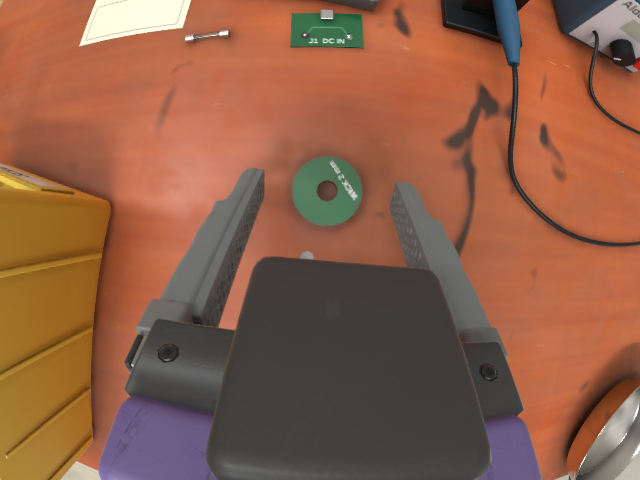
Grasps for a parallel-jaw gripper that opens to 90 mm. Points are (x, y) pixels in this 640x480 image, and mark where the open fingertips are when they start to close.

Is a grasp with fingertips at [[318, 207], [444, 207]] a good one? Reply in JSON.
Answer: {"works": false, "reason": "finger_hits_object"}

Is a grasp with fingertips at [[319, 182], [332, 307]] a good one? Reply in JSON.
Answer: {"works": false, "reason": "finger_hits_object"}

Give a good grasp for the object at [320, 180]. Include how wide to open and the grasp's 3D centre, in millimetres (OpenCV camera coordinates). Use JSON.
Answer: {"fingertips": [[280, 168], [373, 214]], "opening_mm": 64, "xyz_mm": [4, -30, 194]}

